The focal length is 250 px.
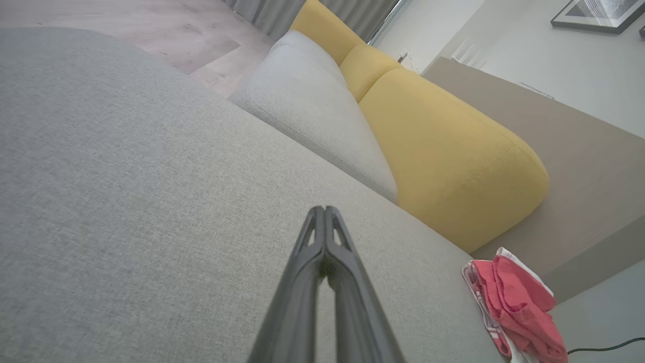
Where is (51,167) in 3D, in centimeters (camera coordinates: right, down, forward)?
(-19.2, -1.8, 16.4)

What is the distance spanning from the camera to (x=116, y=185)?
0.604ft

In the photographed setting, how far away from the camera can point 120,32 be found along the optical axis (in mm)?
1063

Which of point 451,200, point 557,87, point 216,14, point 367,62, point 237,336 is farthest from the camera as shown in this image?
point 216,14

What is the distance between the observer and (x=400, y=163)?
92.7 cm

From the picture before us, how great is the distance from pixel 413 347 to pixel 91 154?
13.89 inches

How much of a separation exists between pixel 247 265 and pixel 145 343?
0.084 metres

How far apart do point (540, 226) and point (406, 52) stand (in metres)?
1.969

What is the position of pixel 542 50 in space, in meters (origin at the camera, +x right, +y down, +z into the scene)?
(1.240, -0.803, 1.317)

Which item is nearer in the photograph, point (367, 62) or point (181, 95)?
point (181, 95)

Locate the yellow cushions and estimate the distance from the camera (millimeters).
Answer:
(453,150), 750 millimeters

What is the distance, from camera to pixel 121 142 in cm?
21.2

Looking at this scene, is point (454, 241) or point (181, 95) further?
point (454, 241)

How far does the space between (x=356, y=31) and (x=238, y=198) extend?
3758 millimetres

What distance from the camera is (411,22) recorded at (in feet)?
7.861

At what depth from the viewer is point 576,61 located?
112.6cm

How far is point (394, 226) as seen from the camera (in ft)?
1.429

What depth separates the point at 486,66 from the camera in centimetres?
164.9
